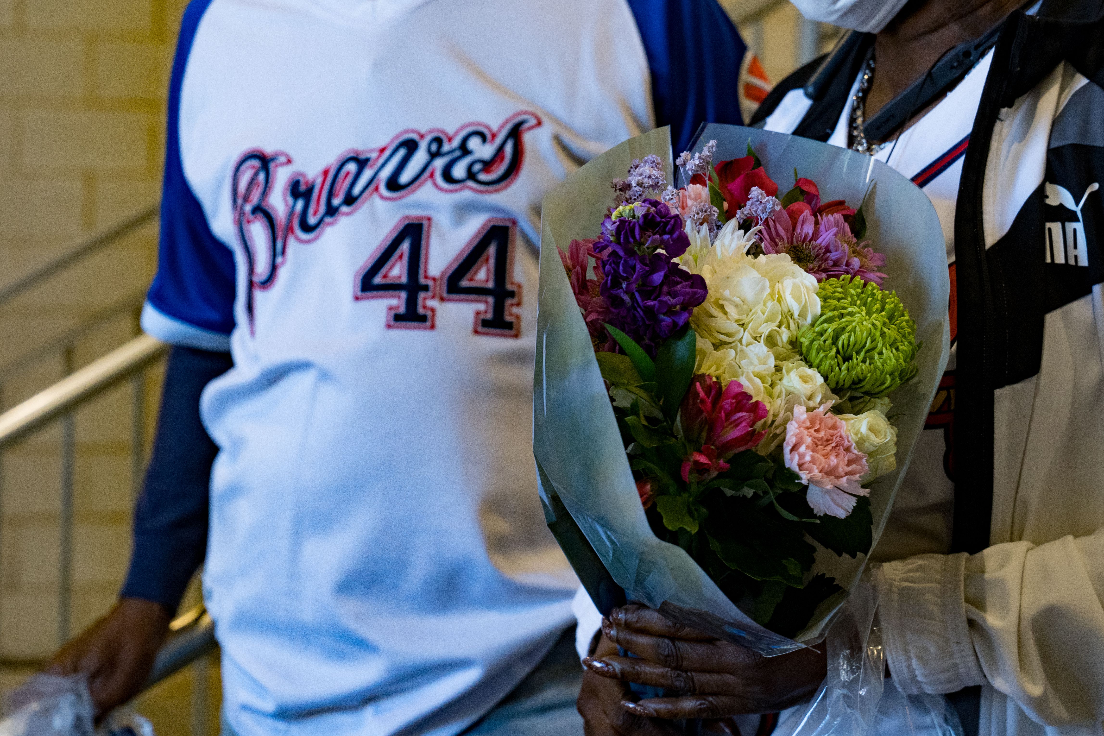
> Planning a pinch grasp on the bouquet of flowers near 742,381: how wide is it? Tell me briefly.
Maybe 0.262 m.
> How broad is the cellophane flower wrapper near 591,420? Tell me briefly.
Best guess: 0.276 m.
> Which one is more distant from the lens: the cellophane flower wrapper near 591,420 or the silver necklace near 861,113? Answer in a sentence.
It would be the silver necklace.
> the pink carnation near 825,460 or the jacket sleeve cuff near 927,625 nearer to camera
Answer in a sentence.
It's the pink carnation.
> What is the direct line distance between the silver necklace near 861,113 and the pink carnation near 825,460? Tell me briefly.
Approximately 0.480 m.
